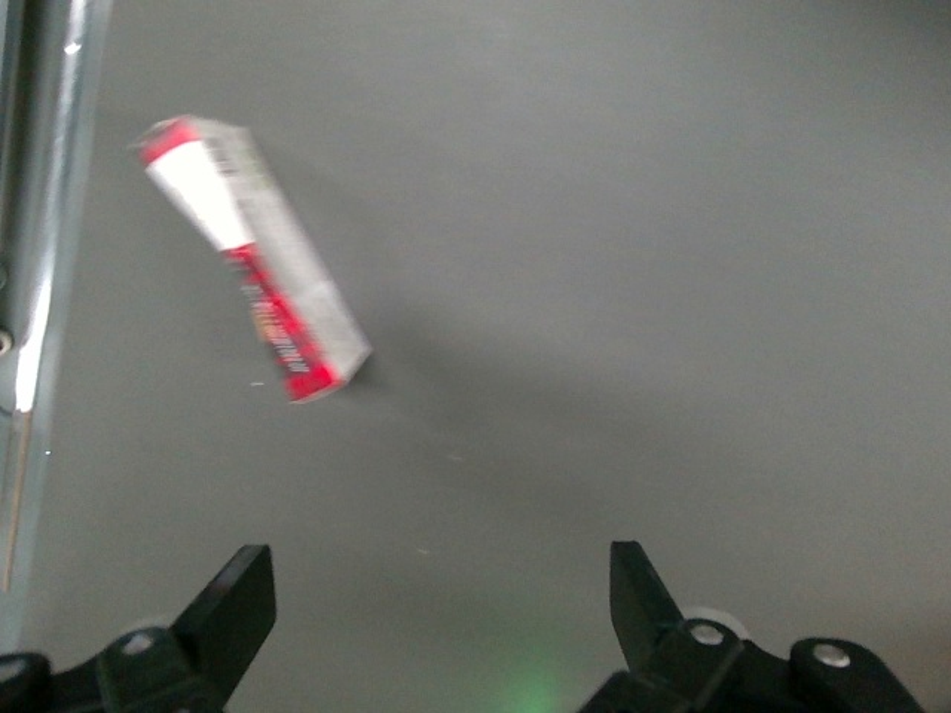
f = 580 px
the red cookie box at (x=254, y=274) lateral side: Left.
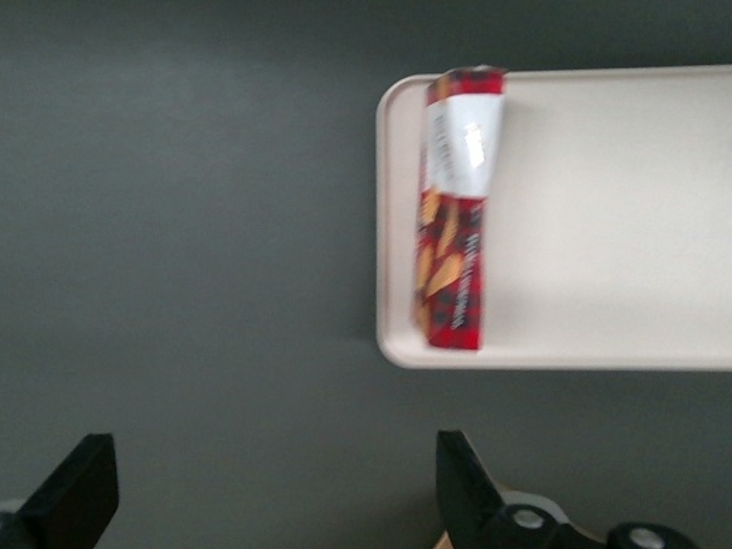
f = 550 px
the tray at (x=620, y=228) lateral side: Right.
